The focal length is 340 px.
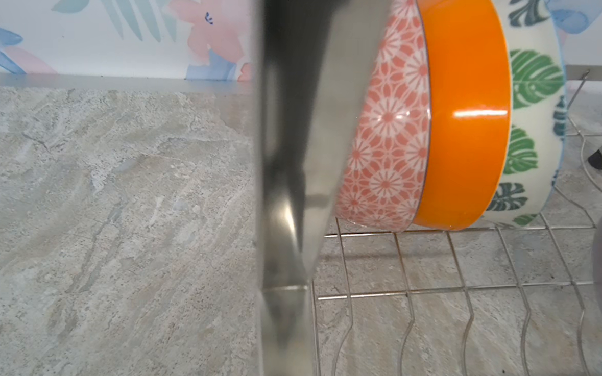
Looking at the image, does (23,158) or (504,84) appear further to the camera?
(23,158)

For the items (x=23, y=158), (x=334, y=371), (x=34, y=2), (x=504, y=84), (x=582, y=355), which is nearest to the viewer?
(x=504, y=84)

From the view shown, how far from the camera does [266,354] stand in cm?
6.5

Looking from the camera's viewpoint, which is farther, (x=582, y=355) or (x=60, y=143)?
(x=60, y=143)

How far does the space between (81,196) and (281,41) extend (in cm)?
28.0

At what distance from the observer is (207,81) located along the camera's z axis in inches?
14.65

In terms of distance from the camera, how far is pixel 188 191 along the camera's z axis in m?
0.275

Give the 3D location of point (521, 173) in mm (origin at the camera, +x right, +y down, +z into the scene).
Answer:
(93, -5, 149)

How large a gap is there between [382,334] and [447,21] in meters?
0.170

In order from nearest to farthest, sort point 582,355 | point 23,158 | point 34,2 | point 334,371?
point 334,371
point 582,355
point 23,158
point 34,2

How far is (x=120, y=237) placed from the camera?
24.6cm

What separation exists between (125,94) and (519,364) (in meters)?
0.380

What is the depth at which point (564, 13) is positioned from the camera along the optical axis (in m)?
0.362

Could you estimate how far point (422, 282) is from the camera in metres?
0.247

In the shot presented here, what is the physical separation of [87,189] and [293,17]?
0.283 meters

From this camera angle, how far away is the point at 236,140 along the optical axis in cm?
31.0

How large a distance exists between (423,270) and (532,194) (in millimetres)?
112

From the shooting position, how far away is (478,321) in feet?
0.761

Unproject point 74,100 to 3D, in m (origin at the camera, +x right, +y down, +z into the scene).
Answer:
(-0.205, -0.072, 0.321)

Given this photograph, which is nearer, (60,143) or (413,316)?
(413,316)

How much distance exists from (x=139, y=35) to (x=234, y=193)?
0.600 feet

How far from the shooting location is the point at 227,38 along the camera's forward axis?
1.154 feet

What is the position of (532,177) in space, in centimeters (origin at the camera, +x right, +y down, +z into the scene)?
(9.8, -0.3, 15.0)
